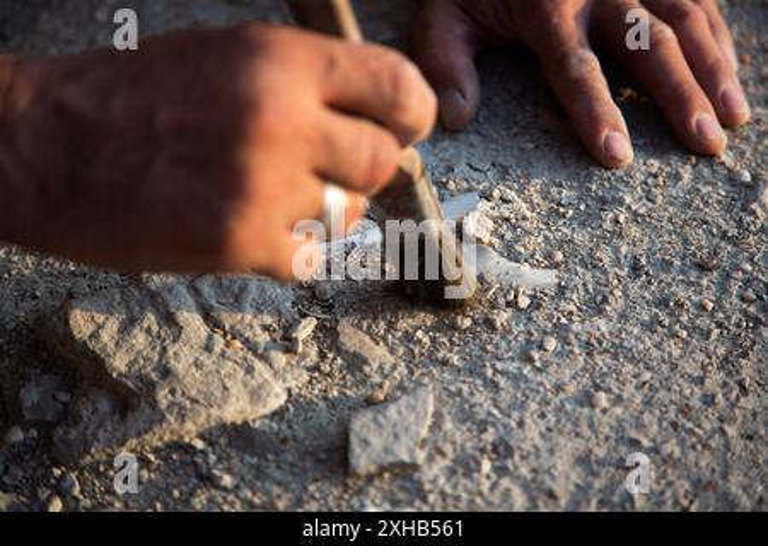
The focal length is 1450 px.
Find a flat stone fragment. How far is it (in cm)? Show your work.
Position in the image: (168, 360)
Endpoints: (55, 432), (294, 318)
Size in pixels = √((294 - 55)² + (432 - 318)²) = 265 px
Actual size ≈ 8.3 cm
Depth = focal length · actual size / size in pixels = 1450 · 8.3 / 265 = 45.4 cm
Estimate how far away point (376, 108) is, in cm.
38.8
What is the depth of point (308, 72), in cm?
37.9
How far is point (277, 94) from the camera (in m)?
0.374
